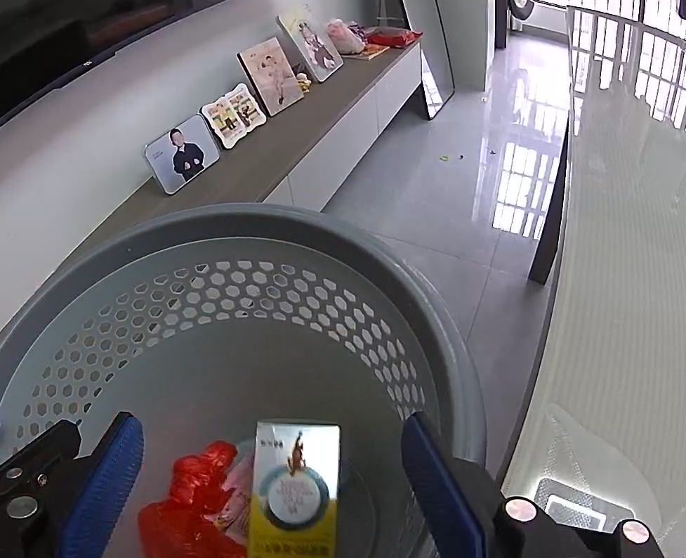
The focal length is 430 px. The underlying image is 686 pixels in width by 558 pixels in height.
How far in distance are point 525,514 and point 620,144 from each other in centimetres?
28.1

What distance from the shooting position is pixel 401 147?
169.0cm

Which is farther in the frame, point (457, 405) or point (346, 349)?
point (346, 349)

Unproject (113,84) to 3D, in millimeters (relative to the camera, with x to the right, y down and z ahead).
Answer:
(-460, -425, 751)

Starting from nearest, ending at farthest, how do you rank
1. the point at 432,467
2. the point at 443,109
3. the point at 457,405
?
1. the point at 432,467
2. the point at 457,405
3. the point at 443,109

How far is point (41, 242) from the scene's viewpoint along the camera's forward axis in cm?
69.8

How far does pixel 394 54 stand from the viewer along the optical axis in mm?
1399

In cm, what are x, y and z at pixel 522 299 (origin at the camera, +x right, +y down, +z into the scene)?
(50.4, 4.8, 113.7)

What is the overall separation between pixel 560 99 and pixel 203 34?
78.09 inches

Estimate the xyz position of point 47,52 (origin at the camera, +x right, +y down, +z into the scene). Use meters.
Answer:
(-0.469, -0.402, 0.526)

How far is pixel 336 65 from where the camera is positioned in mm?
1295

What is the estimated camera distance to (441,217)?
1384mm

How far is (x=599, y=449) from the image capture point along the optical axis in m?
0.12

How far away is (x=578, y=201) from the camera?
8.11 inches

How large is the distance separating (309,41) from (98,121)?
0.73 m

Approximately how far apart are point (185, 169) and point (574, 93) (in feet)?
2.61

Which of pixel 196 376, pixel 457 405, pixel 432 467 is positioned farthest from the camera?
pixel 196 376

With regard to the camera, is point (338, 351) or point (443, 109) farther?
point (443, 109)

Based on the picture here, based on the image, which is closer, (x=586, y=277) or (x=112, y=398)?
(x=586, y=277)

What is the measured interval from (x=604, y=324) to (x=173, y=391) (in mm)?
289

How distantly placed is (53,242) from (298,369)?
704mm

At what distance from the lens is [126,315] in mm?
266

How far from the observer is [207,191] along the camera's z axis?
2.849 ft
